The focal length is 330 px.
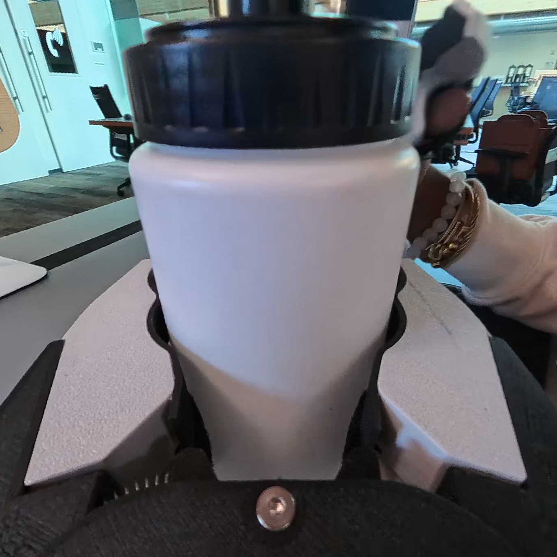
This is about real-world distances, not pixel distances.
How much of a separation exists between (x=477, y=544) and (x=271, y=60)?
0.076m

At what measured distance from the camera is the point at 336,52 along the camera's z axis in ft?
0.170

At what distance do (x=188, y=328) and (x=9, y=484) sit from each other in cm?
4.1

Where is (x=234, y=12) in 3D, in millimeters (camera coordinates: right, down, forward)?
(-8, -52, 64)

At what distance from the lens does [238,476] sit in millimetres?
100

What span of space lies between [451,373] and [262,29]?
0.254 ft

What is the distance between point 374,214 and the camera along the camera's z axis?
0.064m

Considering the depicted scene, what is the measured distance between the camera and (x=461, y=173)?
235 mm

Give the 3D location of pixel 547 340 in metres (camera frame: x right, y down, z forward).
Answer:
(0.237, 0.054, 0.288)

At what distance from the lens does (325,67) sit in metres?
0.052

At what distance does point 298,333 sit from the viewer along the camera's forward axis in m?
0.072

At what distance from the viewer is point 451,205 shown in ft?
0.774

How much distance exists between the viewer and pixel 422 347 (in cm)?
8.2

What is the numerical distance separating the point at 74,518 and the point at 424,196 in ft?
0.781

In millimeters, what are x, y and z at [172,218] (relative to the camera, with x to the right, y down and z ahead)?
(-21, -12, 65)

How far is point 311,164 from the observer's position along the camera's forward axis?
0.058 meters
